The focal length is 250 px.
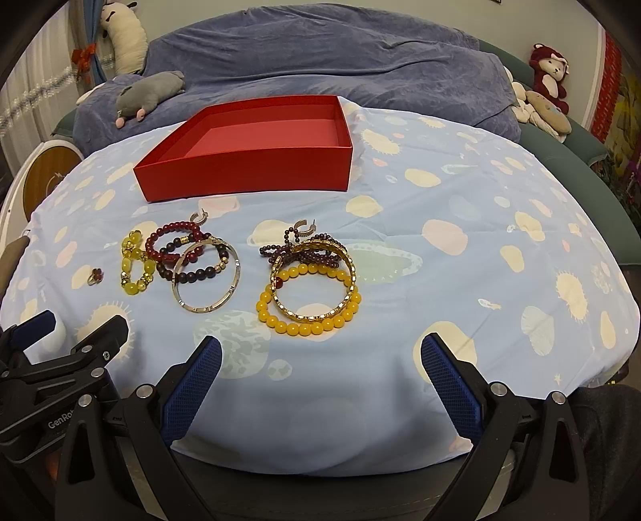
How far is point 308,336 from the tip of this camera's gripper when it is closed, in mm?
23

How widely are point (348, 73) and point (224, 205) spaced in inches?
47.00

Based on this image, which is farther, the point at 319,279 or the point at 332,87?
the point at 332,87

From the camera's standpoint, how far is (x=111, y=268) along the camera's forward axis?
0.180 metres

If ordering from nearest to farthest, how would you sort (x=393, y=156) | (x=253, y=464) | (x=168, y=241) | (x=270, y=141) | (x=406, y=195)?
(x=253, y=464), (x=168, y=241), (x=406, y=195), (x=393, y=156), (x=270, y=141)

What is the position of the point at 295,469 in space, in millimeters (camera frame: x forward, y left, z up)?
(100, 14, -107)

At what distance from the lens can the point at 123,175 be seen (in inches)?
11.73

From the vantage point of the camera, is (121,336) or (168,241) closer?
(121,336)

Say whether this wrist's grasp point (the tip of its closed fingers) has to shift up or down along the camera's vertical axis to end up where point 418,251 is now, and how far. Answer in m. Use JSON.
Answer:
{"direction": "up", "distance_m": 0.051}

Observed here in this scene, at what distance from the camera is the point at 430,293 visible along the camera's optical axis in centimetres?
16.9

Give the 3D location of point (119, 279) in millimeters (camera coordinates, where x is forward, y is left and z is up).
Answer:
(173, 186, -9)

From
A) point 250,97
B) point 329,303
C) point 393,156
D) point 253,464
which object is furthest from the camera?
point 250,97

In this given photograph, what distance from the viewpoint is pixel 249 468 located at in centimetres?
9.9

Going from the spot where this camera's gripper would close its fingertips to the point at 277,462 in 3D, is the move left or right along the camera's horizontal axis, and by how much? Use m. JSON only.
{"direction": "left", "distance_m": 0.025}

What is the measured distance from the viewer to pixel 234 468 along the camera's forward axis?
0.322 feet

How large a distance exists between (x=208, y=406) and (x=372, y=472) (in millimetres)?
101

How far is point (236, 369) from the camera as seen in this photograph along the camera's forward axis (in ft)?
0.443

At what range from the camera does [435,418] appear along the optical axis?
115 mm

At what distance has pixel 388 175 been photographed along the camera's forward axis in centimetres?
26.7

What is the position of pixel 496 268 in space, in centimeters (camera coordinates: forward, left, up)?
(18.4, -15.8, 0.1)

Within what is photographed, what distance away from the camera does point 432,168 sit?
11.41 inches

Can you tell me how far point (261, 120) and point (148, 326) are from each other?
38.9 centimetres

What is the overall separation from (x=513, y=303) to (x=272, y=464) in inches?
8.28

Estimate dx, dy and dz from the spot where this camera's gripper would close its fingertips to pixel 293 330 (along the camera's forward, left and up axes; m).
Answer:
(0.021, 0.019, -0.001)

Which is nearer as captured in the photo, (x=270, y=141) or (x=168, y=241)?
(x=168, y=241)

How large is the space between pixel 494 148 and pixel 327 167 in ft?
1.417

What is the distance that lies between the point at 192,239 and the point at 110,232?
13.4cm
